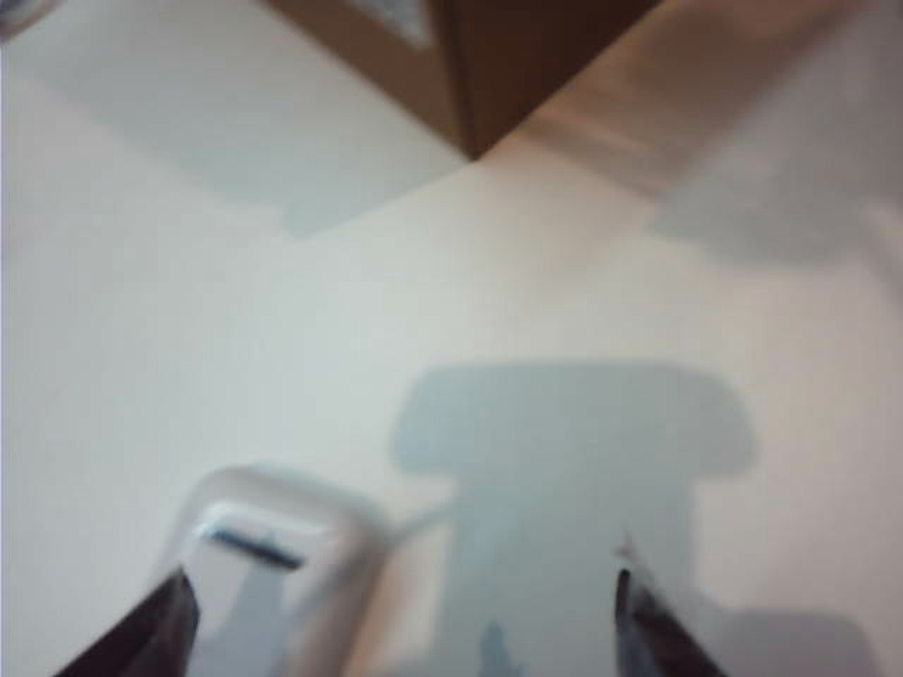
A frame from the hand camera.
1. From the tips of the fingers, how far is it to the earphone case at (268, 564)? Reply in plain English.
Distance is 52 millimeters.
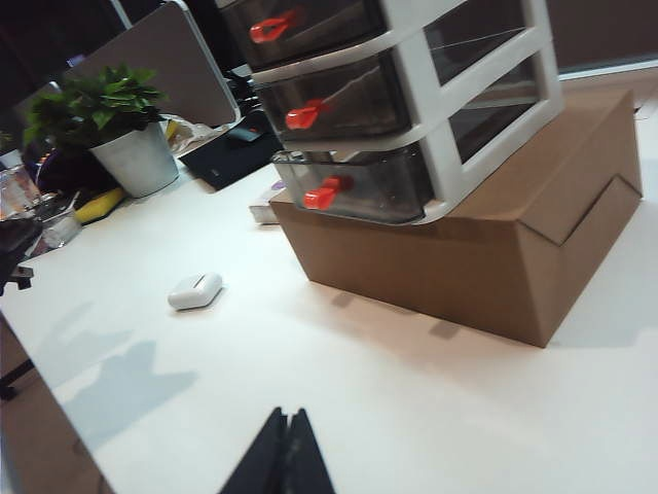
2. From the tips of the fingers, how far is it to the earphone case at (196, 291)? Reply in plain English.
Distance is 418 millimeters.
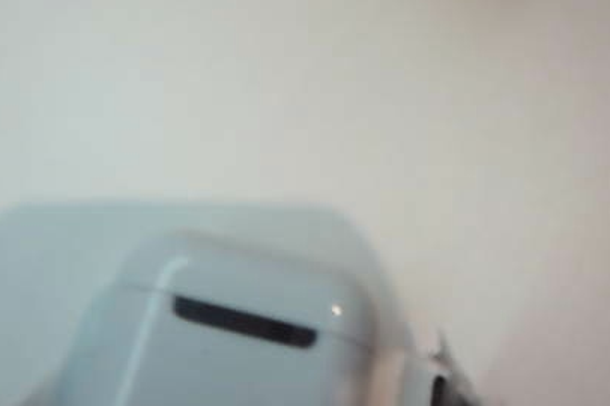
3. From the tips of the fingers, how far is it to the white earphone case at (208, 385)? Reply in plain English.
Distance is 9 millimeters.
